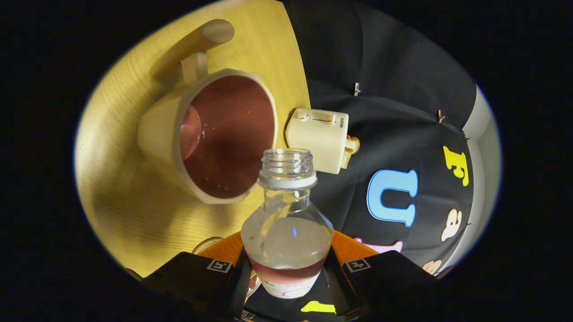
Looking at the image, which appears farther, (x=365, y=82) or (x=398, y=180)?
(x=365, y=82)

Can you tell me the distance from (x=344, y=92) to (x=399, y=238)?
3.448 feet

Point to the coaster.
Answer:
[206, 245]

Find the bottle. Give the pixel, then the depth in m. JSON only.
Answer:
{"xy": [287, 232], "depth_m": 0.078}

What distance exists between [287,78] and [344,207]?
602mm

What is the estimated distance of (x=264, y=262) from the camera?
75 mm

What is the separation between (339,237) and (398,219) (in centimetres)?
64.6

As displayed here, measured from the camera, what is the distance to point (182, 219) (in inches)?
5.39

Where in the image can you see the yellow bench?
[121, 196]

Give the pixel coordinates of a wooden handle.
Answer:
(192, 47)

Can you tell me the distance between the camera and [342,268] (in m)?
0.064

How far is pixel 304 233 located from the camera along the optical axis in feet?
0.260

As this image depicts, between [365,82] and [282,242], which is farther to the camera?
[365,82]

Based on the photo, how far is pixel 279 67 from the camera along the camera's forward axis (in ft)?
0.950

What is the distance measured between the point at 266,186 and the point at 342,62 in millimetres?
969

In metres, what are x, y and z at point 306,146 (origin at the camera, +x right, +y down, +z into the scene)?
(0.042, -0.059, 0.374)

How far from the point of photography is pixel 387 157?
64.9 cm

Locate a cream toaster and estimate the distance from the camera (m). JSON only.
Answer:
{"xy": [315, 136], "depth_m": 0.340}

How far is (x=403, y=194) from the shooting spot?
547 millimetres

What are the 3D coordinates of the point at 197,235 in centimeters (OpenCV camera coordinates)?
(-13.4, 11.5, 15.8)

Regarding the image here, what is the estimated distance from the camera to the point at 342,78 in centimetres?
73.3

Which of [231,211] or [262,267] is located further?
[231,211]
